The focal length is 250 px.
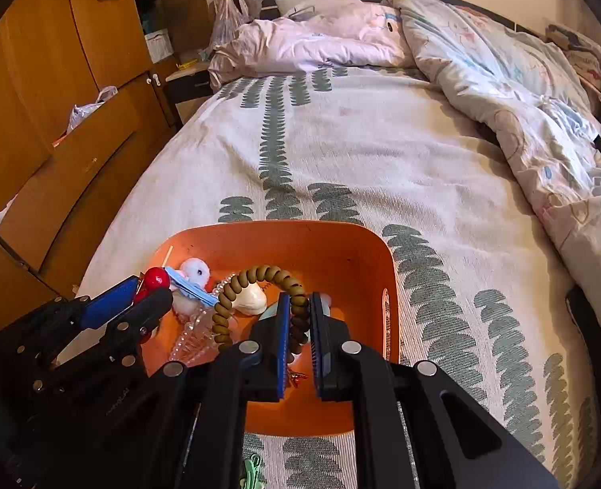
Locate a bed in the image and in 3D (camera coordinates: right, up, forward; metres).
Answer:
(382, 142), at (0.128, 0.158, 0.346)

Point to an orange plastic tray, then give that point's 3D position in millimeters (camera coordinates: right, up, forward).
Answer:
(334, 237), at (27, 5, 194)

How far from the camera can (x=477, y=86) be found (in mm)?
380

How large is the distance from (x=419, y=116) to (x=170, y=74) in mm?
1575

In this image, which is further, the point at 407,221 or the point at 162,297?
the point at 407,221

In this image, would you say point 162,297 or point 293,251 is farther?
point 293,251

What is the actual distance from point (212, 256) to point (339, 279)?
0.400ft

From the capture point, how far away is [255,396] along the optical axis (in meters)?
0.067

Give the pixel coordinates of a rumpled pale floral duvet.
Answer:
[522, 102]

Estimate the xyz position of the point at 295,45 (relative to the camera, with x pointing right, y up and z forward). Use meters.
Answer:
(-0.014, 0.607, 0.577)

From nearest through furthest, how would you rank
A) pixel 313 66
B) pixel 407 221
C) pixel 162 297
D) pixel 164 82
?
pixel 162 297 < pixel 407 221 < pixel 313 66 < pixel 164 82

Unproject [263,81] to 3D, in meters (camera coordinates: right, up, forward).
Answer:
(-0.110, 0.492, 0.625)

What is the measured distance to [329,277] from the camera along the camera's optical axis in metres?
0.225

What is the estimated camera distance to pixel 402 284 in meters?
0.204

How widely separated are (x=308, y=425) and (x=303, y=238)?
140mm

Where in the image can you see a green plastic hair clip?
(252, 479)

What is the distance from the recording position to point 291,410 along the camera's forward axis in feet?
0.530

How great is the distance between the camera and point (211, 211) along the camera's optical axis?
31.1cm

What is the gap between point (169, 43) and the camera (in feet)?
3.608

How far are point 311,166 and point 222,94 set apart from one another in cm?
55.8

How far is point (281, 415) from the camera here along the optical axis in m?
0.155
